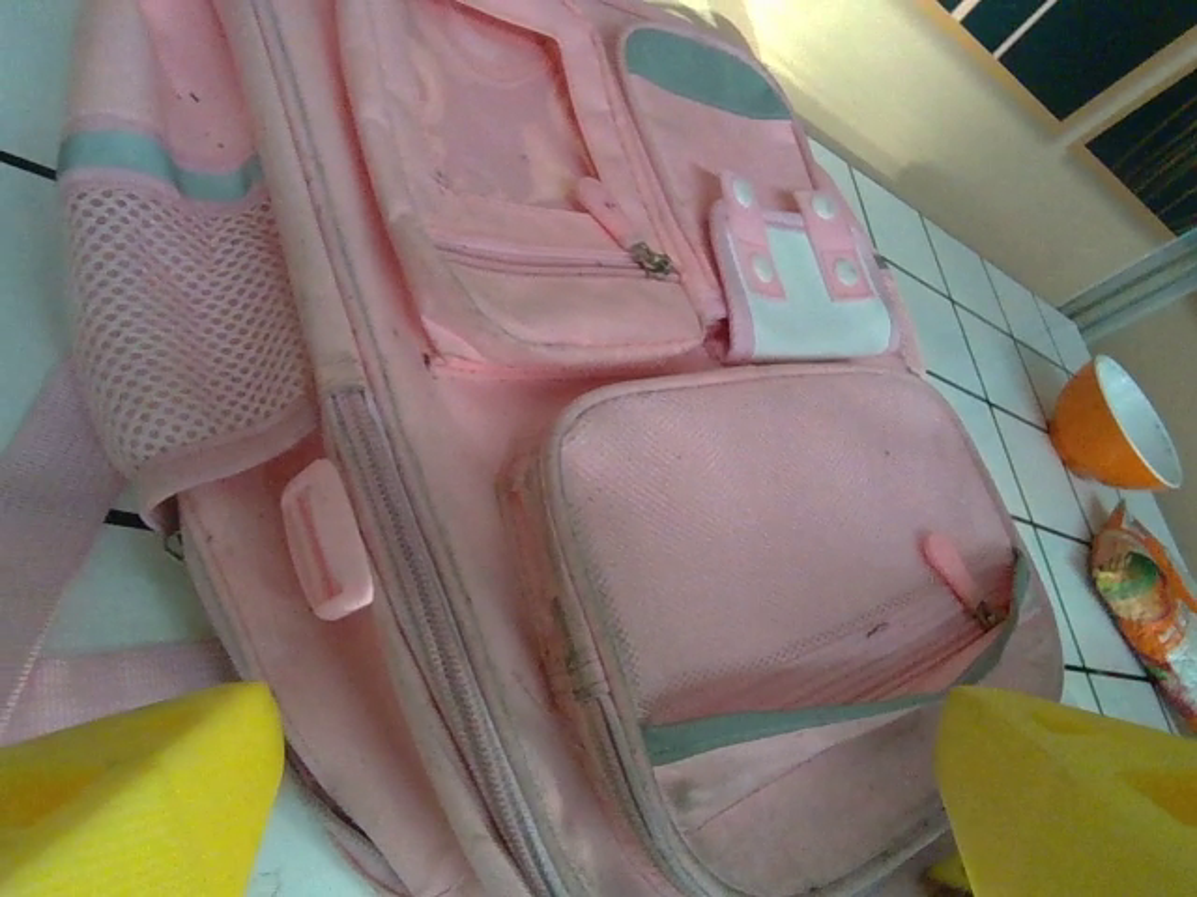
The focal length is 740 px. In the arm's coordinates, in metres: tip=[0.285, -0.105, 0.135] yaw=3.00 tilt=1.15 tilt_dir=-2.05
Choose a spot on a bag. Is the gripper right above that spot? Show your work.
Bag: at (496, 346)
Spot straight below the gripper: (307, 815)
Gap right in the picture: about 0.013 m
Gap up in the picture: about 0.116 m
Picture right, in the arm's axes = (cos(yaw), sin(yaw)) = (cos(3.00), sin(3.00)) = (-0.990, 0.141)
Picture up, in the arm's axes = (-sin(yaw), cos(yaw)) = (-0.141, -0.990)
Move = gap right * picture right + gap up * picture up = 0.013 * (-0.990, 0.141) + 0.116 * (-0.141, -0.990) = (-0.029, -0.113) m
New position = tip + move = (0.285, -0.105) + (-0.029, -0.113) = (0.256, -0.218) m
Distance to move = sqrt((-0.029)^2 + (-0.113)^2) = 0.117 m
Lined up (within 0.02 m)? 0.117 >= 0.02, so no
